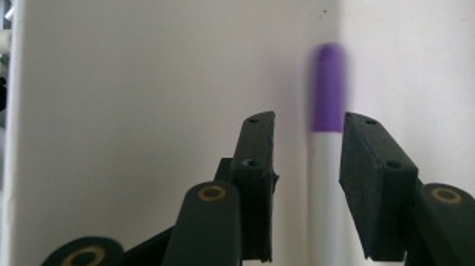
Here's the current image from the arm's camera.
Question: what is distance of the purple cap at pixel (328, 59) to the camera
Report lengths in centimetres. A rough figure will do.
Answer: Roughly 18 centimetres from the viewpoint.

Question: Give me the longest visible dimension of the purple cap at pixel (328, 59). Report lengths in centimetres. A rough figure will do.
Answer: About 5 centimetres, I think.

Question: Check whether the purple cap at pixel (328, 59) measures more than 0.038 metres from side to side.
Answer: No.

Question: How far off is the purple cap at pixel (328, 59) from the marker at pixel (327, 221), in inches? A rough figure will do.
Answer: They're about 3 inches apart.

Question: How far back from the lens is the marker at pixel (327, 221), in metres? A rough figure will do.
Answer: Around 0.17 metres.

